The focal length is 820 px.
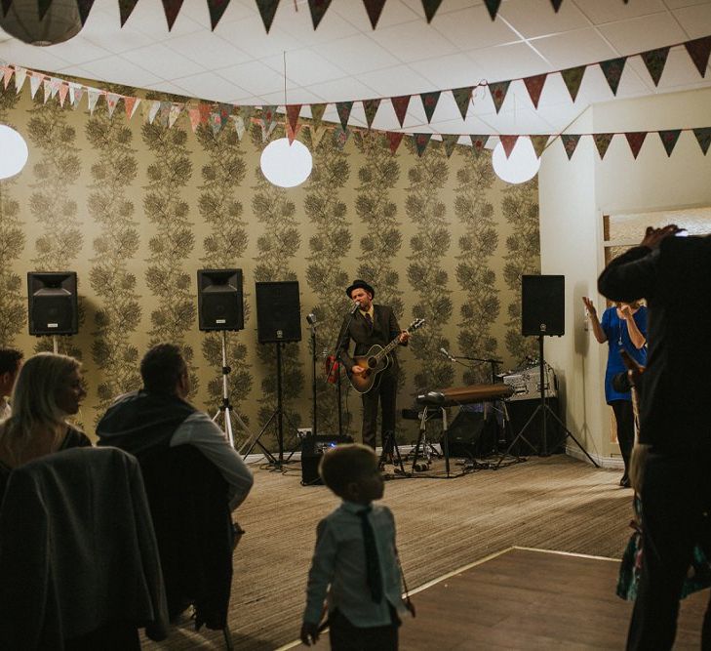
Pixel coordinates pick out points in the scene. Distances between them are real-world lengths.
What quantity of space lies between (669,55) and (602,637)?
14.2 feet

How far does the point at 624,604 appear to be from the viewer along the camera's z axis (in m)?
3.11

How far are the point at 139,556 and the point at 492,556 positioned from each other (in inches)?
87.8

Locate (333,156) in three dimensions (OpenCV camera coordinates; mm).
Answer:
(-215, -1620, 7832)

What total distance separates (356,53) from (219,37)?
95 centimetres

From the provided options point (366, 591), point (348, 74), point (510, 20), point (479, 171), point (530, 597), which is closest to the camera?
point (366, 591)

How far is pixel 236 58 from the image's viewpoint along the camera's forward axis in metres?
5.92

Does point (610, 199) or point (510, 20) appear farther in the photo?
point (610, 199)

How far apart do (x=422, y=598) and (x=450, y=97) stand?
4.53 metres

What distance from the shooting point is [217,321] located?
6793mm

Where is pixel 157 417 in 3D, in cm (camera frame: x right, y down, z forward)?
(-64, 30, 265)

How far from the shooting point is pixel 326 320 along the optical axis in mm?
7738

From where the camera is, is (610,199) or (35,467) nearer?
(35,467)

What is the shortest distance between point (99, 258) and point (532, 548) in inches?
181

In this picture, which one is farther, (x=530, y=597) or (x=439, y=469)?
(x=439, y=469)

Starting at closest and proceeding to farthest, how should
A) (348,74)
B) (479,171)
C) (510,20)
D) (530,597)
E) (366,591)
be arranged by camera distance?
1. (366,591)
2. (530,597)
3. (510,20)
4. (348,74)
5. (479,171)

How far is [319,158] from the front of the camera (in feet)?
25.6

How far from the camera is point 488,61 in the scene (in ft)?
19.2

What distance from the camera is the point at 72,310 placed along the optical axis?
6.45 m

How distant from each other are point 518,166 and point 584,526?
2921 mm

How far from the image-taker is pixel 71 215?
6.93m

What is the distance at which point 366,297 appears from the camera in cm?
710

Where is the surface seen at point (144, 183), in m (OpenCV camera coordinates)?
(-1.86, -1.25, 7.20)
